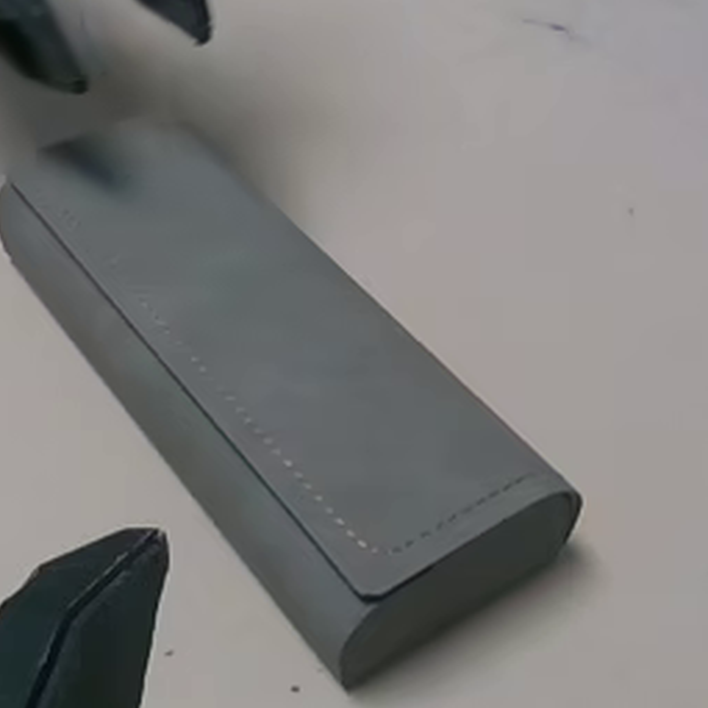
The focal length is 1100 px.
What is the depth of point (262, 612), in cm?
21.4
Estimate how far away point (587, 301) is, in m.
0.283
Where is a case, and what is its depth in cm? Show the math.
Pixel: (279, 406)
Opposite edges: (164, 457), (369, 296)
Apparent size = √((369 - 164)² + (457 - 296)²) = 261 px
Physical size ≈ 5.6 cm
Distance = focal length × physical size / apparent size = 1100 × 5.6 / 261 = 23.6 cm
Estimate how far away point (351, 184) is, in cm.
30.9
